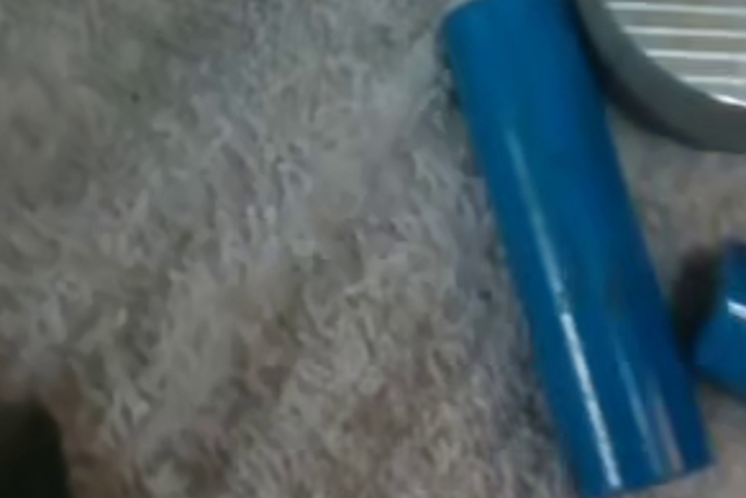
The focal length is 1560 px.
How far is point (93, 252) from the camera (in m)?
0.208
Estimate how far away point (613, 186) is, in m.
0.198
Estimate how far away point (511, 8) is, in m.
0.205
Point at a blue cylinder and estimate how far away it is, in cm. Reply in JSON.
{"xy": [619, 391], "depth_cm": 19.0}
